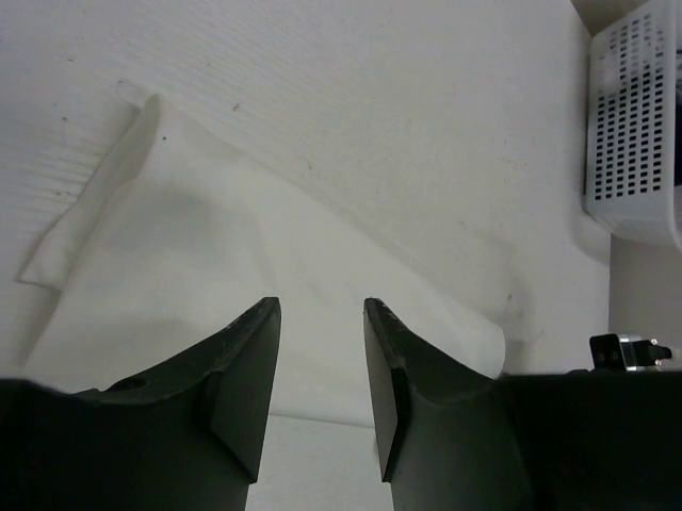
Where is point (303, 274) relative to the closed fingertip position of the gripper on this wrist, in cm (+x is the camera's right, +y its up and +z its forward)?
(-1.3, 0.9, 9.1)

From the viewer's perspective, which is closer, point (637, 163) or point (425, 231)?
point (425, 231)

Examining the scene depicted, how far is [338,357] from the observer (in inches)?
10.22

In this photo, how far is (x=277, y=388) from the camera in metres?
0.228

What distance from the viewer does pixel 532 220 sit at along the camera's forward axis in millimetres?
466

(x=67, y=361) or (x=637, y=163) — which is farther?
(x=637, y=163)

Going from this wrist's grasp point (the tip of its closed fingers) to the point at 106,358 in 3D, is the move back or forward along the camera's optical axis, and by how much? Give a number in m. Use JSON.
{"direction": "forward", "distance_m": 0.020}

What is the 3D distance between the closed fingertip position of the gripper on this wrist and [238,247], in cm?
8.0

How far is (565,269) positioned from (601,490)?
583mm

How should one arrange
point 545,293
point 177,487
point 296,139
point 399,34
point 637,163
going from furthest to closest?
point 637,163 → point 545,293 → point 399,34 → point 296,139 → point 177,487

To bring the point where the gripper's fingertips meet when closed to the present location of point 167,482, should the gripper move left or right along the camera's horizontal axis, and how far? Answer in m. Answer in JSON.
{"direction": "left", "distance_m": 0.020}

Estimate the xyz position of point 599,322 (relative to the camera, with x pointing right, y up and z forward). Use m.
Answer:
(0.416, -0.095, 0.643)

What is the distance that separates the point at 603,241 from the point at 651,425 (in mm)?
756

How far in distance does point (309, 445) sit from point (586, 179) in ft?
1.822

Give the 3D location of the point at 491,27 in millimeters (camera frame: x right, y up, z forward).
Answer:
(156, 231, 404)

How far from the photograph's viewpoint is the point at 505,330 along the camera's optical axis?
1.373 feet

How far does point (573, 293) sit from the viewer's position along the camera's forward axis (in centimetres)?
56.0

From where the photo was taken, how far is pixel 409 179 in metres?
0.310

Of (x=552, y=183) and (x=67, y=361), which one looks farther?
(x=552, y=183)

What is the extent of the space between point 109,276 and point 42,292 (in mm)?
24

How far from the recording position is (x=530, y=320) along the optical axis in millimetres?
461

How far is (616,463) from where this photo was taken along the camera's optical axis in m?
0.030

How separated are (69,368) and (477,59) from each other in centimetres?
40.0

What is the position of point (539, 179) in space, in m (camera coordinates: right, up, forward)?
(0.241, 0.096, 0.482)

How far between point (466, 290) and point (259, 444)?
0.286m

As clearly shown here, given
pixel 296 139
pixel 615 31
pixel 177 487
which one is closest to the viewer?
pixel 177 487

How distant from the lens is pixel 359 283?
0.273 m
